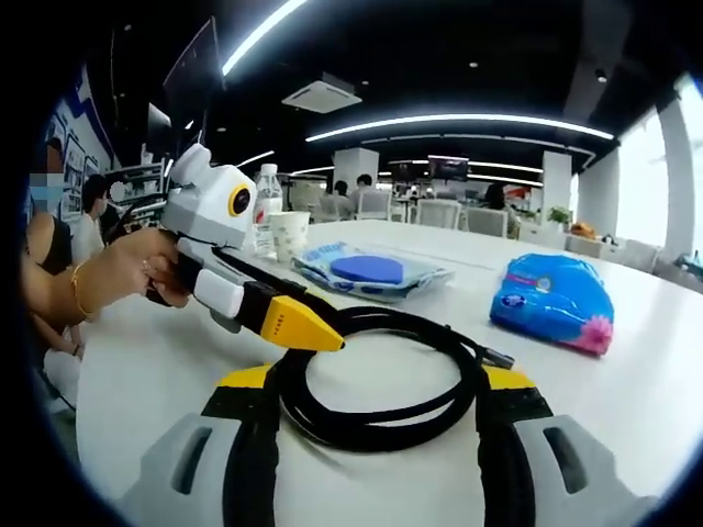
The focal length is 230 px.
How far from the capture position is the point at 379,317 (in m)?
0.196

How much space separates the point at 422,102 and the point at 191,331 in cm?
454.0

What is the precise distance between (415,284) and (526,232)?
309.5 cm

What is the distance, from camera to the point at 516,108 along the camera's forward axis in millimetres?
2768

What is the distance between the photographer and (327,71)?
2420mm

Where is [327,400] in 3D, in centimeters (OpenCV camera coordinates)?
(-2.6, 8.0, 12.3)

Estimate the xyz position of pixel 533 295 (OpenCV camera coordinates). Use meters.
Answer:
(0.154, 0.027, 0.184)

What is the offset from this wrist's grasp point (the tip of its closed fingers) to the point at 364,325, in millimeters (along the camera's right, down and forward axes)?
(-18, -6, 68)

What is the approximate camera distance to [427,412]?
0.106 meters

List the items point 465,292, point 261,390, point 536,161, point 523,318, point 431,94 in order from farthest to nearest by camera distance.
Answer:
1. point 536,161
2. point 431,94
3. point 465,292
4. point 523,318
5. point 261,390

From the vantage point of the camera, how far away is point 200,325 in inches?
7.05

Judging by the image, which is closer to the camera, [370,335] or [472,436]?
[472,436]

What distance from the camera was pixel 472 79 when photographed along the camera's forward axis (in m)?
2.329

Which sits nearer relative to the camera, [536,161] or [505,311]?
[505,311]

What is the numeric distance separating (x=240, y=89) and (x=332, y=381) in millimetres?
4336

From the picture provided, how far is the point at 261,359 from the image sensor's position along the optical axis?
152 millimetres

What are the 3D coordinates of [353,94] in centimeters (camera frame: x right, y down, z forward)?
(-29.5, -272.2, 293.6)

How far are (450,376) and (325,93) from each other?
3.927m

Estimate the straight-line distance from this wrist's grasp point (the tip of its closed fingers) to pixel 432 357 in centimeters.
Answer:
5.3

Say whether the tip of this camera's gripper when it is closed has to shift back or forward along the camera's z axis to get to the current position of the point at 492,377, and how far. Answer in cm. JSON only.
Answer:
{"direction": "back", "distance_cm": 4.1}

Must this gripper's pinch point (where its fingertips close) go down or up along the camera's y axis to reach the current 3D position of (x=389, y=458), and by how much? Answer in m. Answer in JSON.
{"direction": "down", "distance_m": 0.038}

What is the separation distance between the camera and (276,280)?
193 mm

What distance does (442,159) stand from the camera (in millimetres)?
3214

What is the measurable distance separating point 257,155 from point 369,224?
5.490 metres

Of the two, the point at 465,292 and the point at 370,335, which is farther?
the point at 465,292

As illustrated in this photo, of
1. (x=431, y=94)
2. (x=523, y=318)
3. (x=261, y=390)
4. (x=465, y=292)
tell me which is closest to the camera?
(x=261, y=390)

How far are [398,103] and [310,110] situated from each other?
1.621 m
